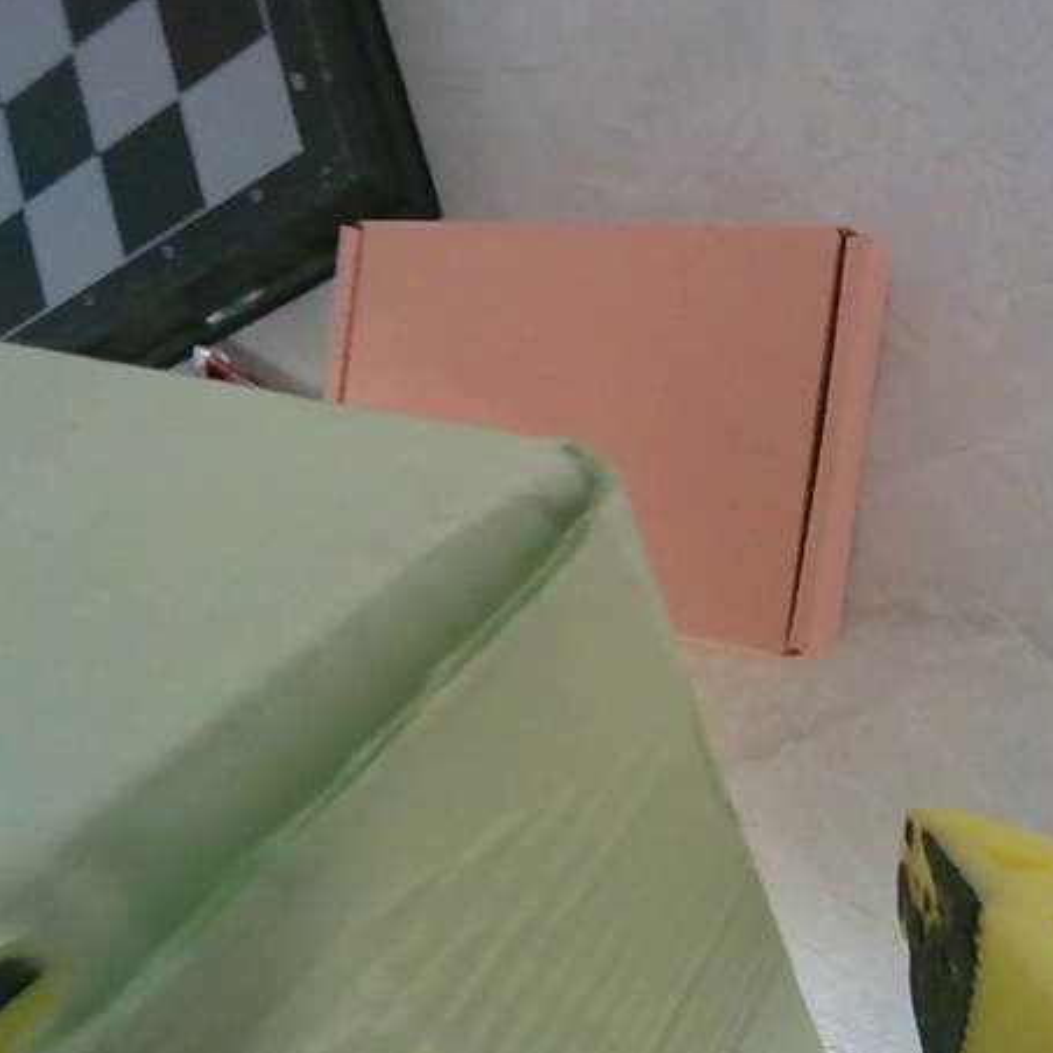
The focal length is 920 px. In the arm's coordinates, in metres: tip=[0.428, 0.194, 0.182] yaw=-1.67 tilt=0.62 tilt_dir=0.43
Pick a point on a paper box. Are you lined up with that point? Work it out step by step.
Paper box: at (707, 352)
Spot straight below the gripper: (880, 678)
Offset right in the picture ~ -0.033 m
Offset up in the picture ~ 0.083 m
Picture right, in the arm's axes = (cos(yaw), sin(yaw)) = (cos(-1.67), sin(-1.67)) = (-0.099, -0.995)
Picture up, in the arm's axes = (-sin(yaw), cos(yaw)) = (0.995, -0.099)
Move = offset right * picture right + offset up * picture up = -0.033 * (-0.099, -0.995) + 0.083 * (0.995, -0.099) = (0.086, 0.025) m
New position = tip + move = (0.428, 0.194) + (0.086, 0.025) = (0.514, 0.219) m
Distance to move = sqrt(0.086**2 + 0.025**2) = 0.090 m
Lined up (within 0.02 m)? 0.090 >= 0.02, so no
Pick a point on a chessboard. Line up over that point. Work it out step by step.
Chessboard: at (159, 126)
Spot straight below the gripper: (880, 678)
Offset right in the picture ~ -0.221 m
Offset up in the picture ~ 0.179 m
Picture right, in the arm's axes = (cos(yaw), sin(yaw)) = (cos(-1.67), sin(-1.67)) = (-0.099, -0.995)
Picture up, in the arm's axes = (-sin(yaw), cos(yaw)) = (0.995, -0.099)
Move = offset right * picture right + offset up * picture up = -0.221 * (-0.099, -0.995) + 0.179 * (0.995, -0.099) = (0.200, 0.202) m
New position = tip + move = (0.428, 0.194) + (0.200, 0.202) = (0.628, 0.396) m
Distance to move = sqrt(0.200**2 + 0.202**2) = 0.284 m
Lined up before the move (within 0.02 m)? 0.284 >= 0.02, so no
